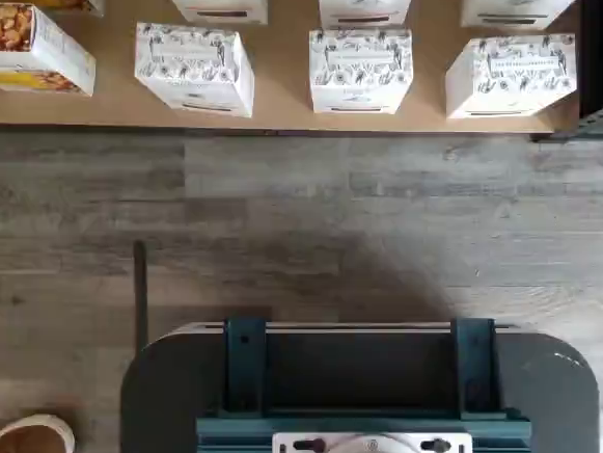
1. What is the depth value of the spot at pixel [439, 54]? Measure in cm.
About 93.2 cm.
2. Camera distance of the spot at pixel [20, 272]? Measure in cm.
About 102.8 cm.
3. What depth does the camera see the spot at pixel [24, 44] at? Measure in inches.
About 29.5 in.
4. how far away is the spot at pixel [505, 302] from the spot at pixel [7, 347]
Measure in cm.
About 80.6 cm.
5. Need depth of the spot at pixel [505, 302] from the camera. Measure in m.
About 0.991 m.
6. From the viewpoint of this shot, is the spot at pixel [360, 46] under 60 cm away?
No.
